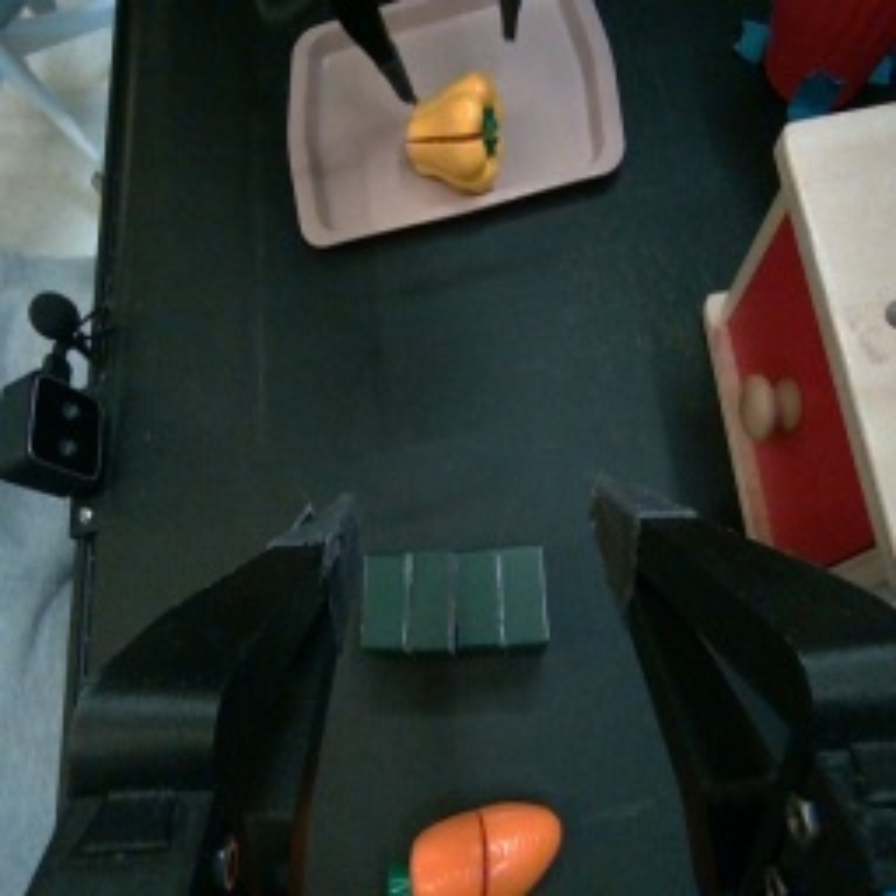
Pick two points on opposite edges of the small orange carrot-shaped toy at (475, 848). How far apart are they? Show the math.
Actual span: about 6.3 cm
Edges: (414, 848), (558, 848)
Span in pixels = 558 - 414 = 144 px
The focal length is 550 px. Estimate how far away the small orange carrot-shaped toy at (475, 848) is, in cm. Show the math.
Distance = focal length * actual span / span in pixels = 550 * 6.3 / 144 = 24.1 cm
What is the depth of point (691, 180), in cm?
35.6
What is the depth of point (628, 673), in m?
0.275
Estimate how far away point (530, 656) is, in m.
0.278
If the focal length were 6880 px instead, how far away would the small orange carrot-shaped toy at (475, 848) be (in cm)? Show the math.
Distance = focal length * actual span / span in pixels = 6880 * 6.3 / 144 = 301.0 cm
